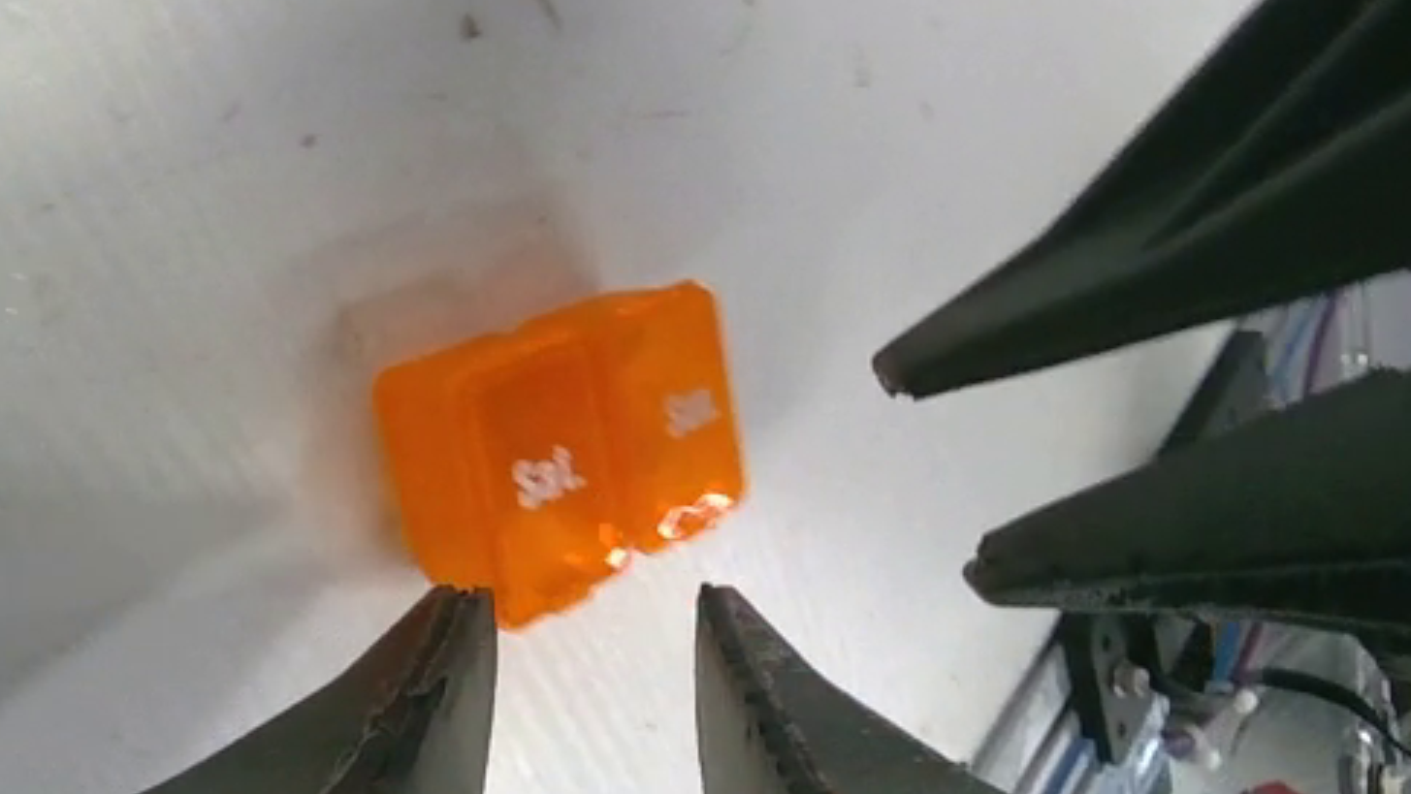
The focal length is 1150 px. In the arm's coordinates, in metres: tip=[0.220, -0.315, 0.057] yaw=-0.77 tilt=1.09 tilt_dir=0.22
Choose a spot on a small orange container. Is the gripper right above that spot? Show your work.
Small orange container: pixel (560, 446)
Where the gripper would land: (507, 595)
Offset right in the picture ≈ 0.010 m
Offset up in the picture ≈ 0.020 m
Picture right, in the arm's axes = (cos(yaw), sin(yaw)) = (cos(-0.77), sin(-0.77)) = (0.718, -0.696)
Picture up, in the arm's axes = (-sin(yaw), cos(yaw)) = (0.696, 0.718)
Move = offset right × picture right + offset up × picture up = 0.010 × (0.718, -0.696) + 0.020 × (0.696, 0.718) = (0.021, 0.007) m
Target = tip + move = (0.220, -0.315) + (0.021, 0.007) = (0.241, -0.308) m
Length of the move = √(0.021² + 0.007²) = 0.022 m
Lined up (within 0.02 m)? 0.022 ≥ 0.02, so no
